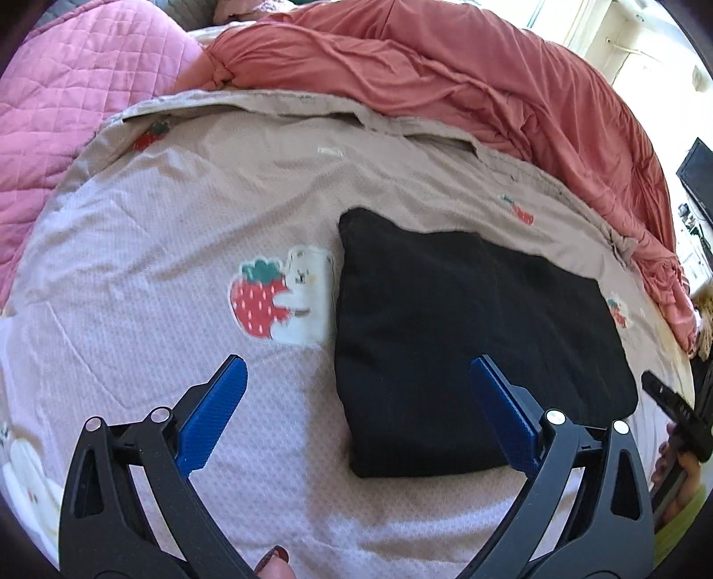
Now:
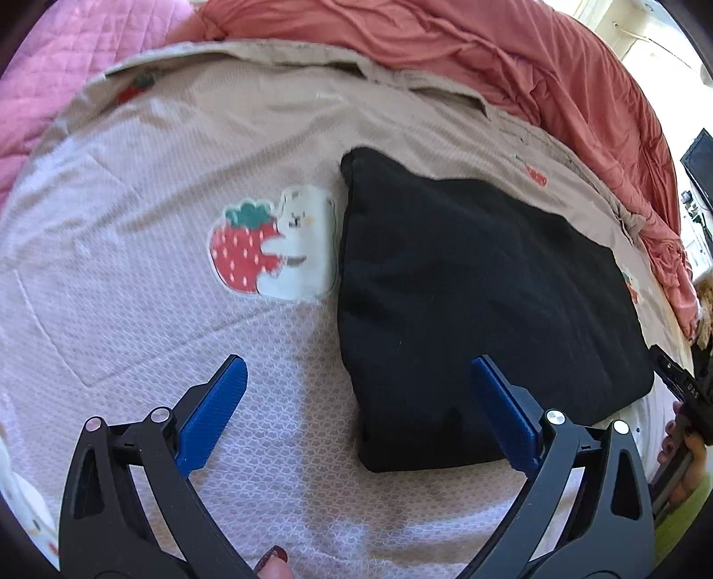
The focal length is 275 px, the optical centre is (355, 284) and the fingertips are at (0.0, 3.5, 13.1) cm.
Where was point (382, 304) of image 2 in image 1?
[370, 351]
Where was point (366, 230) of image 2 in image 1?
[359, 286]
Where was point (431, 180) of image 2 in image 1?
[419, 233]
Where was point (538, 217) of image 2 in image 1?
[519, 260]
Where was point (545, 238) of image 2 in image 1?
[526, 280]
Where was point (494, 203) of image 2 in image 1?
[475, 255]
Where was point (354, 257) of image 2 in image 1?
[348, 309]
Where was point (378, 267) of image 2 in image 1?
[369, 317]
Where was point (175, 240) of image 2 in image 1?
[200, 292]
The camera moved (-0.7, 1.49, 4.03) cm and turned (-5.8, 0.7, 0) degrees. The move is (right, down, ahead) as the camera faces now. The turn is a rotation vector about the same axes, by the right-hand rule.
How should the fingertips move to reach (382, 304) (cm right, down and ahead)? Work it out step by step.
Same point in image 1: (370, 351)
Lens distortion: small
With the camera's turn undone = (370, 351) rotated by (5.8, -0.7, 0) degrees = (366, 322)
Shift in y = 322 - 304 = 18 px
Pixels from centre = 322 - 284 = 38 px
Depth = (focal length · move down - pixels from centre · move ahead) / shift = (275 · 1.49 - 38 · 4.03) / 18 = (409.75 - 153.14) / 18 = 256.61 / 18 = 14.3 cm
Right of the camera = (x - centre x) · depth / focal length = (382 - 355) · 14.3 / 275 = 1.4 cm
Down from the camera = (y - centre y) · depth / focal length = (304 - 284) · 14.3 / 275 = 1.0 cm
From the fingertips = (right, down, depth) - fingertips = (1.4, 1.0, 14.3) - (0.0, 3.5, 13.1) = (1.4, -2.5, 1.2) cm
Between the fingers? no
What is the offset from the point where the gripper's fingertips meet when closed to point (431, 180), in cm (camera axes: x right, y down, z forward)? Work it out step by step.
Same point in image 1: (419, 233)
Lens distortion: too large to triangulate
Estimated depth ≈ 21.1 cm
Right of the camera ≈ 6.3 cm
Down from the camera ≈ -8.7 cm
From the fingertips = (right, down, depth) - fingertips = (6.3, -8.7, 21.1) - (0.0, 3.5, 13.1) = (6.3, -12.2, 8.0) cm
Between the fingers? no
